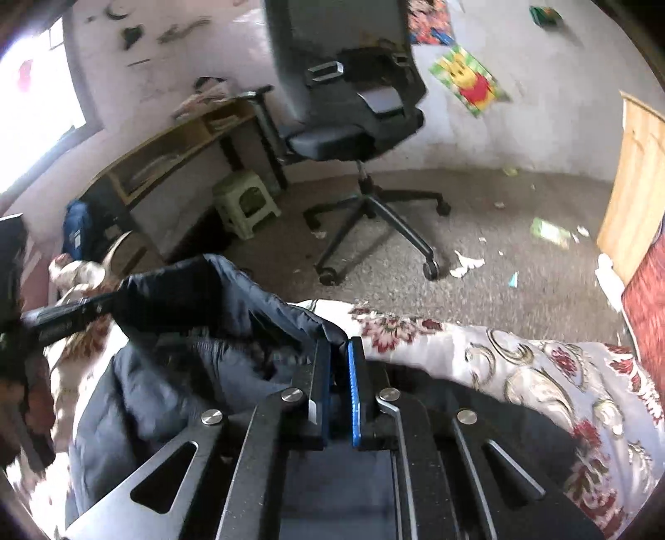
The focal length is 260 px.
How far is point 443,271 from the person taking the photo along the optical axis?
32.85 inches

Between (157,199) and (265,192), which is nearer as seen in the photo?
(157,199)

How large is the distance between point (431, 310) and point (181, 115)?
1559mm

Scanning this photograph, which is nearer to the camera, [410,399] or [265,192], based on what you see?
[410,399]

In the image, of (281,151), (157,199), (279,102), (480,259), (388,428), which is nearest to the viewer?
(388,428)

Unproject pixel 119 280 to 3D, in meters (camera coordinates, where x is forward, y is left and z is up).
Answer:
(0.478, 0.544, 0.002)

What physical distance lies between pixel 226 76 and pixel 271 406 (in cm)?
183.3

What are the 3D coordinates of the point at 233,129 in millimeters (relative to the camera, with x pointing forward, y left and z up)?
(1096, 524, 796)

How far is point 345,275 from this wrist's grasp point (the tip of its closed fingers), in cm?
81.8

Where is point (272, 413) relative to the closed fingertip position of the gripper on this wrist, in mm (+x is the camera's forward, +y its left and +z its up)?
(-63, 19, -3)

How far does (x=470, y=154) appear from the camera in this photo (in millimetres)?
1258

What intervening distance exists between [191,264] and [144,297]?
51 millimetres

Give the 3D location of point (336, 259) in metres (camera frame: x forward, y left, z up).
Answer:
(1.013, -0.010, 0.086)

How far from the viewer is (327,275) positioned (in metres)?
0.916

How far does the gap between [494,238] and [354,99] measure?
0.753 m

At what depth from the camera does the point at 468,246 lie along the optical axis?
34.90 inches

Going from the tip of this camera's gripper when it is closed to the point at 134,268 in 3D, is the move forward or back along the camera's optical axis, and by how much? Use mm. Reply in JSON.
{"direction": "forward", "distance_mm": 409}

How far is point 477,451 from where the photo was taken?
47 millimetres

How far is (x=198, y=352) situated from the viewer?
165 millimetres

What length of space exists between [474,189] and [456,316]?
829 millimetres

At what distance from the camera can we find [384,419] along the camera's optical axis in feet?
0.225

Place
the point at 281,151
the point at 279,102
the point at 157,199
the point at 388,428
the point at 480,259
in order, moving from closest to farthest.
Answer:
the point at 388,428 < the point at 281,151 < the point at 480,259 < the point at 157,199 < the point at 279,102

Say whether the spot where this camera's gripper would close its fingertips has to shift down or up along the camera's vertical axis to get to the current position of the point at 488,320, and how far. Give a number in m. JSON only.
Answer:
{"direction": "down", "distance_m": 0.083}

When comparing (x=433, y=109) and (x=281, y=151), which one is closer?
(x=281, y=151)

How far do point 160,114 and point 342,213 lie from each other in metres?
1.205

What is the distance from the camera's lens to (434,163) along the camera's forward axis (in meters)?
1.375

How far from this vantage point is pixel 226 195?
1.179 metres
